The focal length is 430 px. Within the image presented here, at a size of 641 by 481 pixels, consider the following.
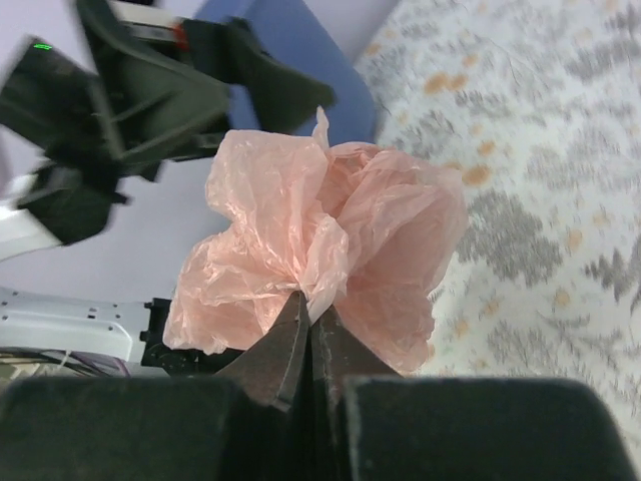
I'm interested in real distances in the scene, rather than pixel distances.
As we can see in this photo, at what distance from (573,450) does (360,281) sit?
0.397 ft

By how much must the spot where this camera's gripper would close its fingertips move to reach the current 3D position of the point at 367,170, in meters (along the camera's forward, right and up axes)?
(0.014, 0.021, 0.046)

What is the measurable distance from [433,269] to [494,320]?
0.282m

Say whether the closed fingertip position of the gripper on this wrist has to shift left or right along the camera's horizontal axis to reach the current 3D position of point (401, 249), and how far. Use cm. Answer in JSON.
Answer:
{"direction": "right", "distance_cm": 3.2}

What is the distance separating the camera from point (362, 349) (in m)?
0.090

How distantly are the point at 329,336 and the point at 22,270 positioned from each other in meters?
0.814

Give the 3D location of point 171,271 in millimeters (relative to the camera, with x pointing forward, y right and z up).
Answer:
(871, -302, -62)

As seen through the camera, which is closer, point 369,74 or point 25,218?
point 25,218

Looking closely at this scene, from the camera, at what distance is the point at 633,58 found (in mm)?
443

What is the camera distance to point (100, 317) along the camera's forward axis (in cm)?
50.7

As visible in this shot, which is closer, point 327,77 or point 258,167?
point 258,167

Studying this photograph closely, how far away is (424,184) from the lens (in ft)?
0.533

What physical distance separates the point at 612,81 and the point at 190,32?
0.416 m

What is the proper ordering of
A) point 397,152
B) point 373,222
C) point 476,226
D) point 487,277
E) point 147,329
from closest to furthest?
point 373,222 → point 397,152 → point 487,277 → point 476,226 → point 147,329

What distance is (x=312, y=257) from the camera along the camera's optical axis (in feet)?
0.433

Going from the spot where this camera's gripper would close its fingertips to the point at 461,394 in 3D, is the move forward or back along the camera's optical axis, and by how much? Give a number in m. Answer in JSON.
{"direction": "back", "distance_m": 0.117}

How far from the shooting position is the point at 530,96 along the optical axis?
1.664 ft

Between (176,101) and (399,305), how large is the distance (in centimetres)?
16.2

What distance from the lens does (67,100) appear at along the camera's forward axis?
316 mm

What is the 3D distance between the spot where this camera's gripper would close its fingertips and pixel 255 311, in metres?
0.022

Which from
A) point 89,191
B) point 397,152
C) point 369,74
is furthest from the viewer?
point 369,74

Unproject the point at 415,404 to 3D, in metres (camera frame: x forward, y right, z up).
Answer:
(0.032, 0.007, -0.012)

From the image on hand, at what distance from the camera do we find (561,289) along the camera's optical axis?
1.251 ft

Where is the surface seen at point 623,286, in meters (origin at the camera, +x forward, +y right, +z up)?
(0.351, 0.245, -0.037)

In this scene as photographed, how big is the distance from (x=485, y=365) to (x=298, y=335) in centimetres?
34.5

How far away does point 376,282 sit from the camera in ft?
0.503
